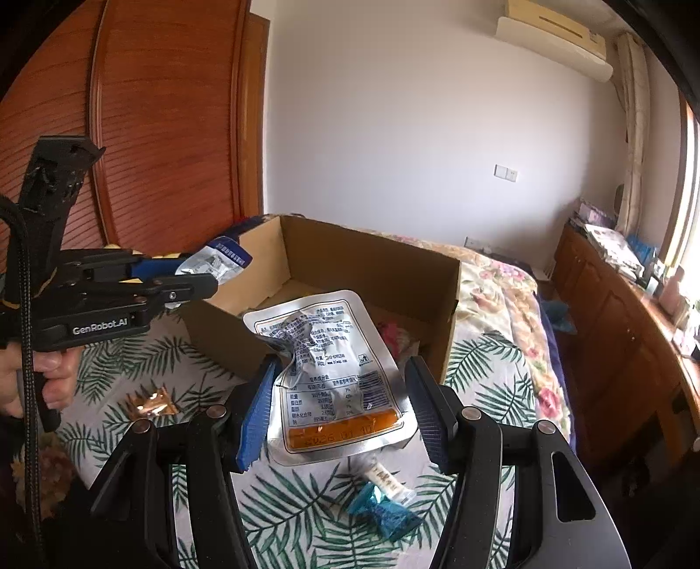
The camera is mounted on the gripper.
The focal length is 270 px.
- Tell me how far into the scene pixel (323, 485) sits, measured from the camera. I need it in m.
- The camera is separated from pixel (323, 485) by 0.212m.
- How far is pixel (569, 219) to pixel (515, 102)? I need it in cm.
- In the real scene, pixel (569, 219) and pixel (515, 102) are separated by 92.9cm, point to point.
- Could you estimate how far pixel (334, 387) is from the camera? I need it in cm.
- The estimated depth of pixel (334, 387) from the camera is 10.5cm.
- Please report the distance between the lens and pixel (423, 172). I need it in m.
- Pixel (423, 172) lies at roughly 1.744m from the camera.
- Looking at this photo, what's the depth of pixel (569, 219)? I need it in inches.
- Pixel (569, 219) sits 56.0in from the camera.
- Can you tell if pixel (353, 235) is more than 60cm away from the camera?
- no
